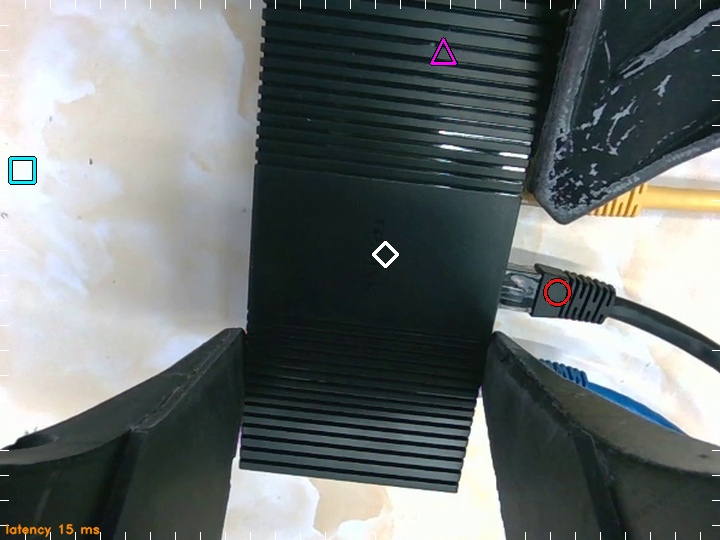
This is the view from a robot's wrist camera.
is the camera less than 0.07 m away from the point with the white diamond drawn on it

No

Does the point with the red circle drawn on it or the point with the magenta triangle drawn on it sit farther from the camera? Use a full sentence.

Between the point with the magenta triangle drawn on it and the point with the red circle drawn on it, the one that lies farther from the camera is the point with the red circle drawn on it.

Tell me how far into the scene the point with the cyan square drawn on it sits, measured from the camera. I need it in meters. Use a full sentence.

Measured from the camera, the point with the cyan square drawn on it is 0.152 m away.

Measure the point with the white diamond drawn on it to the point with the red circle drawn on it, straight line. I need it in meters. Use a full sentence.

The vector from the point with the white diamond drawn on it to the point with the red circle drawn on it has a length of 0.053 m.

